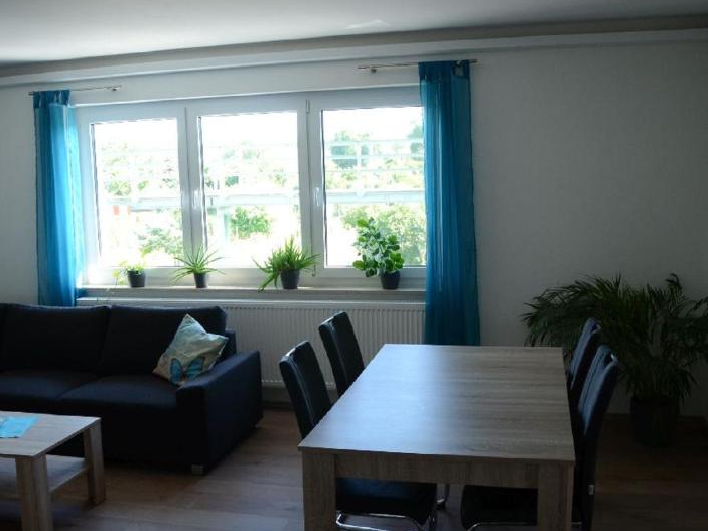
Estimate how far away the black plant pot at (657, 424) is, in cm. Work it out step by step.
Edge pixels: (655, 396), (655, 446)
Actual size ≈ 29.6 cm
Apparent size = 446 - 396 = 50 px
Focal length ≈ 740 px
Distance = focal length * actual size / apparent size = 740 * 29.6 / 50 = 438.1 cm
